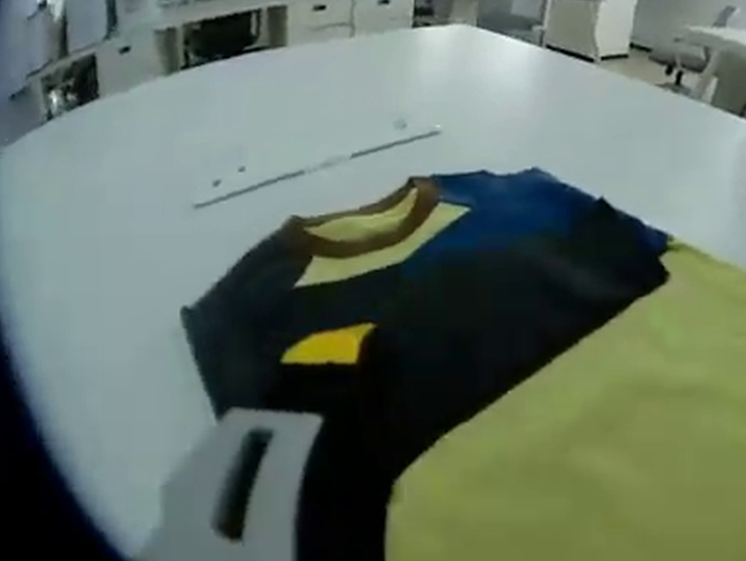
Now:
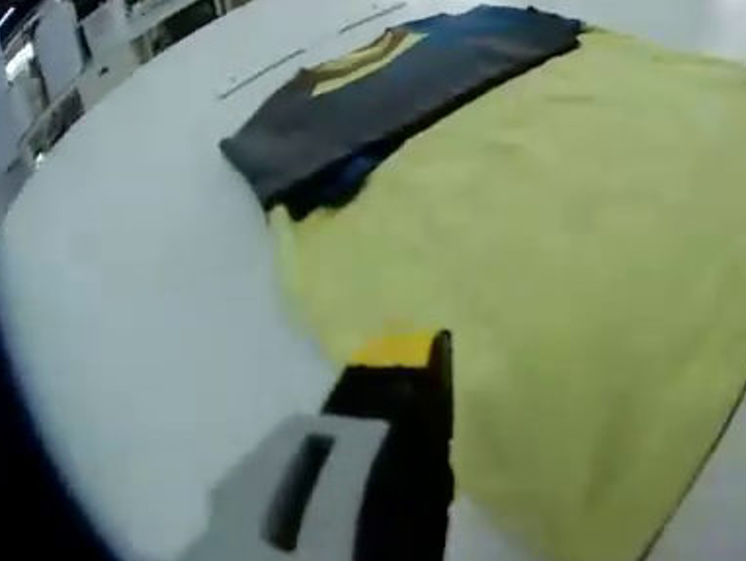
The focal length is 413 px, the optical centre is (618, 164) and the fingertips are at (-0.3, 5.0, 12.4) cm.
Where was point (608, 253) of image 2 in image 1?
out of view
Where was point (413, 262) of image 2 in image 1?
out of view
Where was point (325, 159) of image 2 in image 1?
[323, 438]
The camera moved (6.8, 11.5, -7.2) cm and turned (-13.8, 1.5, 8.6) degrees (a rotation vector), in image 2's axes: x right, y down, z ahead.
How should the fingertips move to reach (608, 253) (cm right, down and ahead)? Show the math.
Same point in image 1: out of view, so can't triangulate
Depth by eye ~ 19.1 cm
Right of the camera = (x - centre x) * depth / focal length = (608 - 618) * 19.1 / 413 = -0.5 cm
Down from the camera = (y - centre y) * depth / focal length = (253 - 164) * 19.1 / 413 = 4.1 cm
Offset = (right, down, depth) - fingertips = (-0.5, 4.1, 19.1) - (-0.3, 5.0, 12.4) = (-0.2, -0.9, 6.7) cm
Would the fingertips close on that exact spot? no
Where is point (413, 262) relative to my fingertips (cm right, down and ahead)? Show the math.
Same point in image 1: out of view, so can't triangulate
Depth by eye ~ 17.4 cm
Right of the camera ~ -9.7 cm
Down from the camera ~ 4.7 cm
Offset = (right, down, depth) - fingertips = (-9.7, 4.7, 17.4) - (-0.3, 5.0, 12.4) = (-9.4, -0.3, 5.0) cm
Would the fingertips close on that exact spot? no
